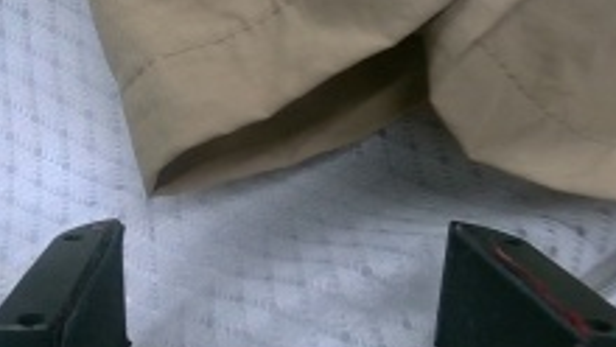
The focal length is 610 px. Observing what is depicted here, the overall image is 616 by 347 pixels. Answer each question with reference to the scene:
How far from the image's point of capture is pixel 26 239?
12.4cm

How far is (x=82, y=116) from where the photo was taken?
142mm

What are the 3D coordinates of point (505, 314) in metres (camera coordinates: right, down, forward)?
(0.026, 0.019, 0.083)

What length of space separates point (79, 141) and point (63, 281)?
7.1cm

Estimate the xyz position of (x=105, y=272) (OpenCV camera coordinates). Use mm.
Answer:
(-29, 14, 83)

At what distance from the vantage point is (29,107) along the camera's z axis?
0.14 metres

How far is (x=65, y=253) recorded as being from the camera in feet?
0.27

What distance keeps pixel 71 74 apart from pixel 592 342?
0.410 ft

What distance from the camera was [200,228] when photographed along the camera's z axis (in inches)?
4.69

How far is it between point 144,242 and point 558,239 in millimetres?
78

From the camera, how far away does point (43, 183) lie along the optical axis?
13.3 centimetres

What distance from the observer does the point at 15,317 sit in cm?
6.6

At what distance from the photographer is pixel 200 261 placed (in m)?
0.12

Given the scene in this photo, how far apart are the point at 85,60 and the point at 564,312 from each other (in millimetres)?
121

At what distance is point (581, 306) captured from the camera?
76mm

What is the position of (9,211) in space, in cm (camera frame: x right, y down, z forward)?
(-6.7, 0.8, 12.8)
